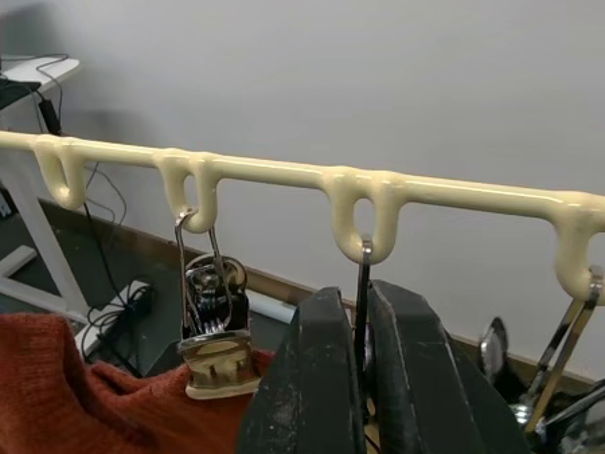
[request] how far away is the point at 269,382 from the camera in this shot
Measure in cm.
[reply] 7.3 cm
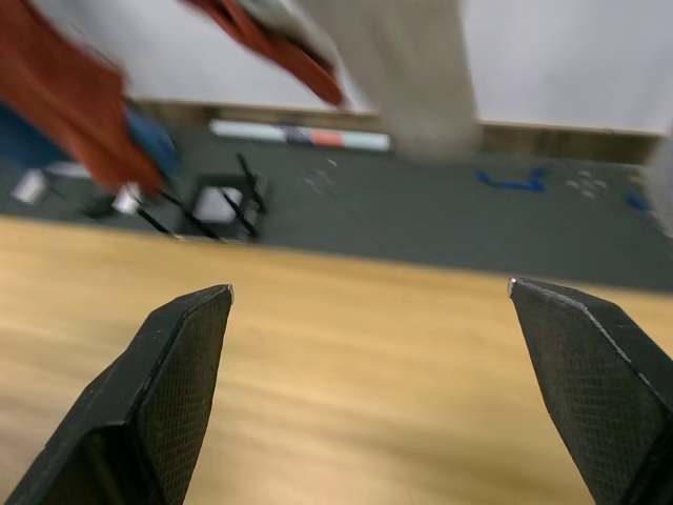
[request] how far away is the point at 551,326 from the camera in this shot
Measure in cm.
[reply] 8.5 cm
